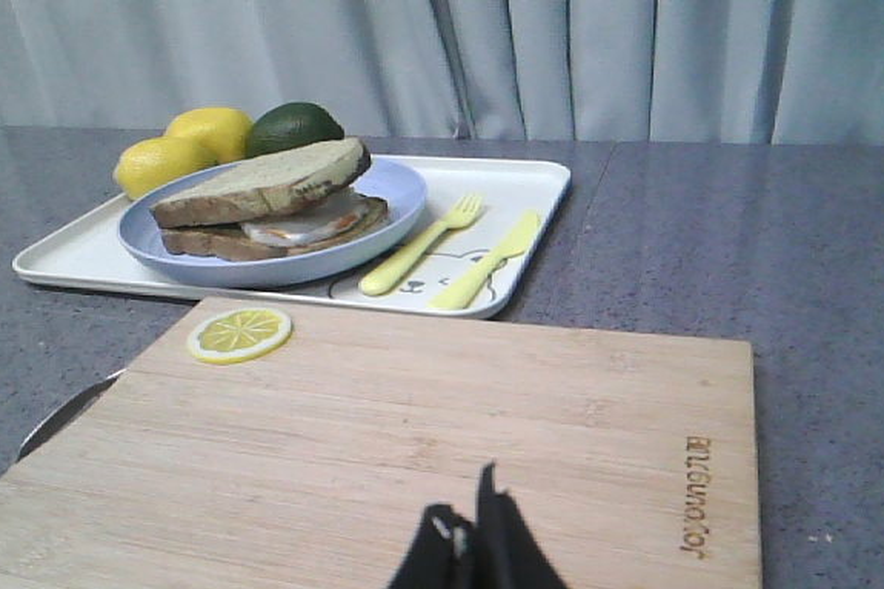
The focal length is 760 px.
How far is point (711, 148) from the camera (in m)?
0.699
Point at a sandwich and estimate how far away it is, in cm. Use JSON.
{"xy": [283, 203], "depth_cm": 49.0}
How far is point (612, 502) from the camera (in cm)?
30.8
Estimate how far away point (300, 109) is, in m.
0.663
